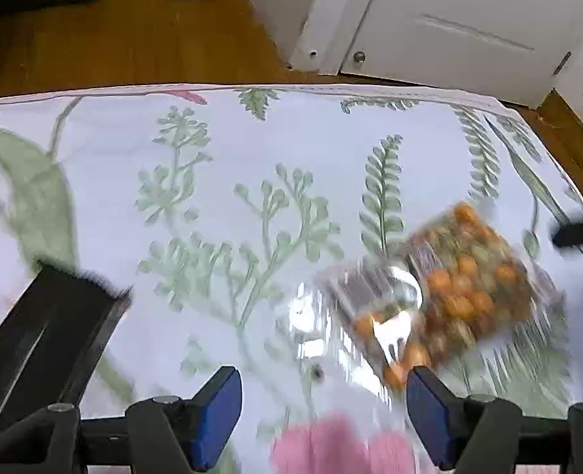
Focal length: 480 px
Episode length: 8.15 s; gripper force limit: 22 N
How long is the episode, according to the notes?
8.15 s
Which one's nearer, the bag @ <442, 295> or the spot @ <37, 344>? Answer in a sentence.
That would be the spot @ <37, 344>.
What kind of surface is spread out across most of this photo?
It is a white cloth printed with green leafy sprigs.
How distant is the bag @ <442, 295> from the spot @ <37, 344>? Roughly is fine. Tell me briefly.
Around 22 centimetres.
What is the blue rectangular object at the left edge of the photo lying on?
The rectangular object at the left edge is black, not blue, and it lies on the patterned cloth.
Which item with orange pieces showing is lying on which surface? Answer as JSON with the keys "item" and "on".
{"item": "clear packet", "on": "leaf-patterned cloth"}
